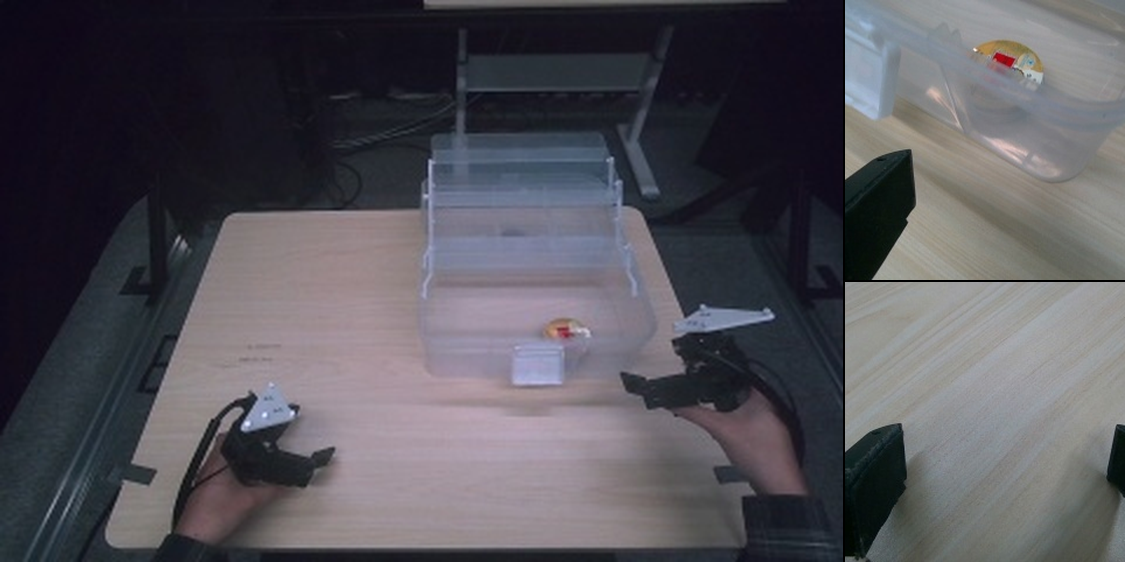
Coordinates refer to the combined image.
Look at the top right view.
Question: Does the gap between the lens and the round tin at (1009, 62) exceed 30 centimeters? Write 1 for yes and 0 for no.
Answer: 0

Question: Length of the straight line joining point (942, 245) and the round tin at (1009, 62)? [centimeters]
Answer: The distance is about 15 centimeters.

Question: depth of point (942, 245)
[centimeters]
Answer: About 17 centimeters from the camera.

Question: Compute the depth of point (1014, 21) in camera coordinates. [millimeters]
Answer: Roughly 268 millimeters.

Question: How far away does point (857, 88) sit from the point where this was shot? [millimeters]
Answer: Close to 172 millimeters.

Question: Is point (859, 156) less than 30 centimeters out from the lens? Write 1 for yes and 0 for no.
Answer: 1

